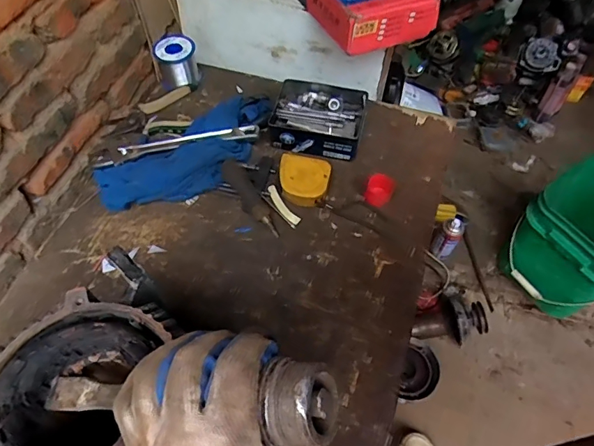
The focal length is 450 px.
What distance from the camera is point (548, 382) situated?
1.148 metres

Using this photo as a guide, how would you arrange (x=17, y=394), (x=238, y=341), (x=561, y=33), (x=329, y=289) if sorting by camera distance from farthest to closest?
(x=561, y=33) > (x=329, y=289) > (x=17, y=394) > (x=238, y=341)

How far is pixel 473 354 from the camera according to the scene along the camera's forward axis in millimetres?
1210

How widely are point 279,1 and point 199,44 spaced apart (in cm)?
17.2

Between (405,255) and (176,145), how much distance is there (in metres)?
0.339

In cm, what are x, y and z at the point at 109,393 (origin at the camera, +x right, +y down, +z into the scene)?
(-12.0, 10.9, 28.6)

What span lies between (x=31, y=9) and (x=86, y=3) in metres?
0.098

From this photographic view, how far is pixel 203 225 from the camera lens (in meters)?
0.577

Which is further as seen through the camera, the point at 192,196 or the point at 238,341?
the point at 192,196

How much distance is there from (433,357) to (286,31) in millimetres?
914

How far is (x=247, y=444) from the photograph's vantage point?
204 mm

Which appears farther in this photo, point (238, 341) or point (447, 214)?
point (447, 214)

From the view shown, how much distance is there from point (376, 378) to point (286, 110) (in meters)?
0.370

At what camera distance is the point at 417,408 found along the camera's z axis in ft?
3.715

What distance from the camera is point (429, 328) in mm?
1206

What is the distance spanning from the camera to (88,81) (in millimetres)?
744

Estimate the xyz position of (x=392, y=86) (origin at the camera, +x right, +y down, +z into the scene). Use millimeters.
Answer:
(258, -369, 1202)

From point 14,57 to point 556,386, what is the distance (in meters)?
1.336

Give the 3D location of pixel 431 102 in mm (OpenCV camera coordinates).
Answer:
(404, -365, 1345)

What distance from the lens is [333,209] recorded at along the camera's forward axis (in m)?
0.602

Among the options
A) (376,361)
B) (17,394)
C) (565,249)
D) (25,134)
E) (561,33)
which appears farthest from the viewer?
(561,33)

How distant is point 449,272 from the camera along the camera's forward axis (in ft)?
4.203
